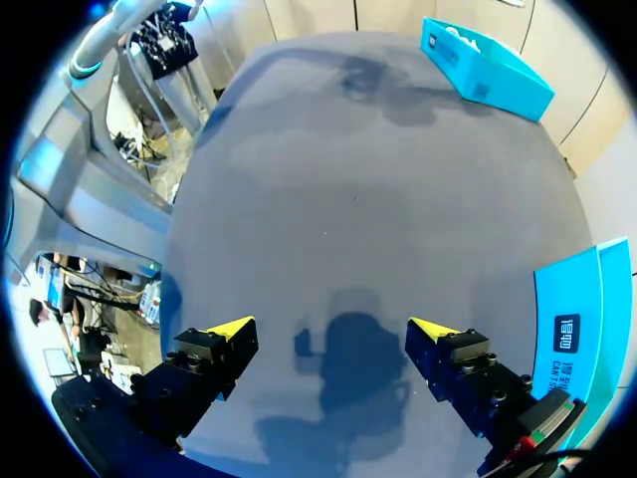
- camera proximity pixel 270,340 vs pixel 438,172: Pixel 270,340.
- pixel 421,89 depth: 352 mm.
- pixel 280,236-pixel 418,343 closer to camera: Pixel 418,343.
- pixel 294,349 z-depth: 237 mm.
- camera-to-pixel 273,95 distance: 393 mm.
